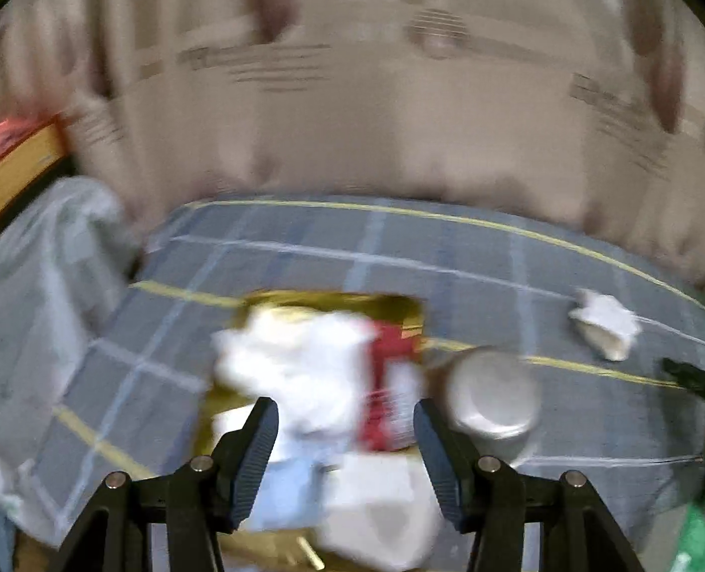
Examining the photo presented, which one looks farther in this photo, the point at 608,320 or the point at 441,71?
the point at 441,71

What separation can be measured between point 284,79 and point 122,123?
28.0 centimetres

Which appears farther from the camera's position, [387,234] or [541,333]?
[387,234]

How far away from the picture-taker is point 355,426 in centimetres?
20.4

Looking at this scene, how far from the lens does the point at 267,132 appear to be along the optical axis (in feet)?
1.443

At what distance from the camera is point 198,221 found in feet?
1.590

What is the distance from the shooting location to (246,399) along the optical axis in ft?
0.756

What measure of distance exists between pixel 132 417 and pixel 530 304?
0.472m

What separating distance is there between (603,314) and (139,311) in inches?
22.63

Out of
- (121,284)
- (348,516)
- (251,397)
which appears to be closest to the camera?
(348,516)

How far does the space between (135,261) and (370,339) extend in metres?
0.862

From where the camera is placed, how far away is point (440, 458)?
80 mm

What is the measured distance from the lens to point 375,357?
0.687ft

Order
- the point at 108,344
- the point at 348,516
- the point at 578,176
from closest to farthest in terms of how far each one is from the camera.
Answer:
the point at 348,516 → the point at 108,344 → the point at 578,176

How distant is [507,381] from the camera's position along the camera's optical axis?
222 millimetres

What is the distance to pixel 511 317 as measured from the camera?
0.320 m

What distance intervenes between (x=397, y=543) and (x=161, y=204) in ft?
1.993

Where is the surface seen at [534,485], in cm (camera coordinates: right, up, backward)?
(5.2, -5.4, -6.1)

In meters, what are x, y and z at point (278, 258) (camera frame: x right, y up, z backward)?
(-0.098, 0.037, -0.397)

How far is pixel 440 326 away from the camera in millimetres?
314

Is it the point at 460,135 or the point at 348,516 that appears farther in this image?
the point at 460,135

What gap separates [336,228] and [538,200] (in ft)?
1.052

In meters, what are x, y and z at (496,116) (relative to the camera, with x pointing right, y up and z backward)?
(0.194, 0.237, -0.341)
